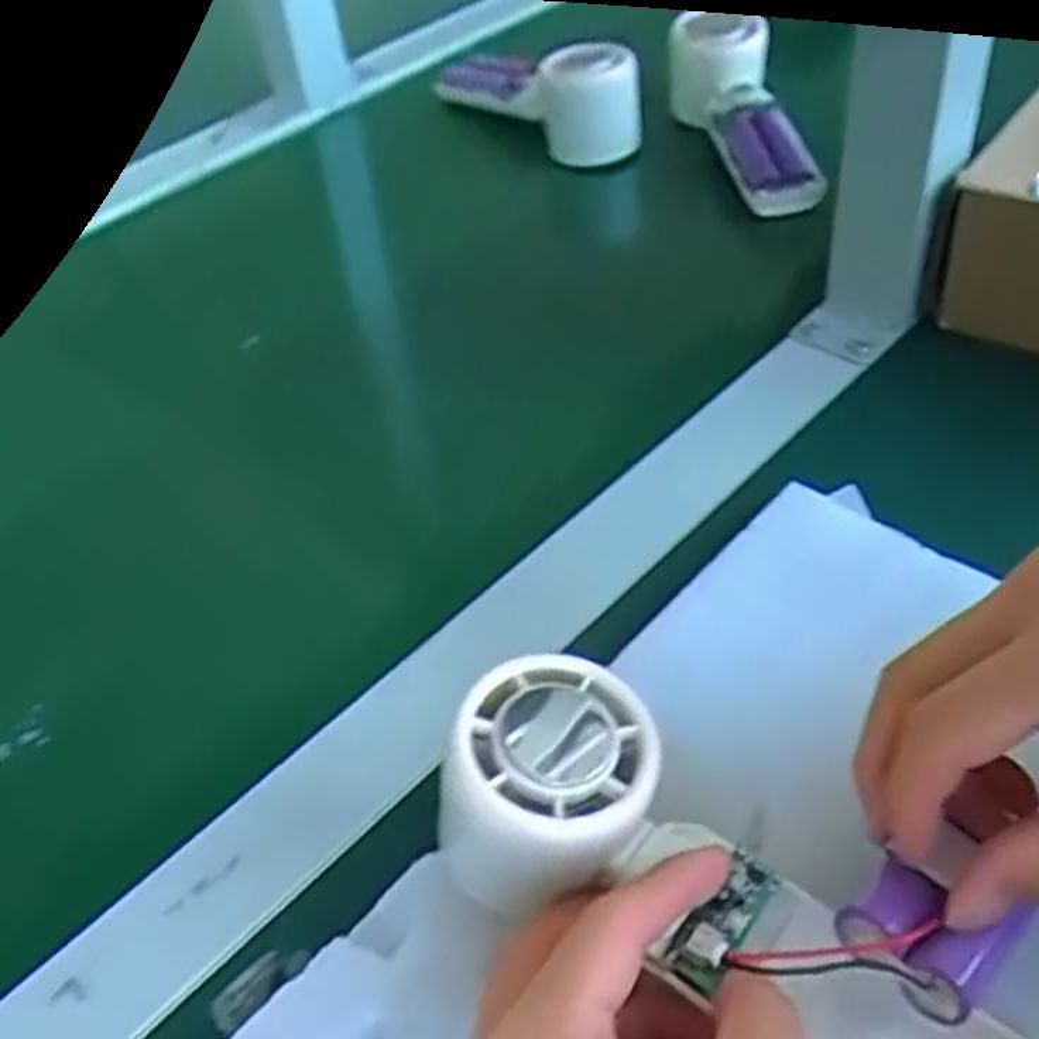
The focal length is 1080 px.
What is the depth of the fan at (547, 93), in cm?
68.4
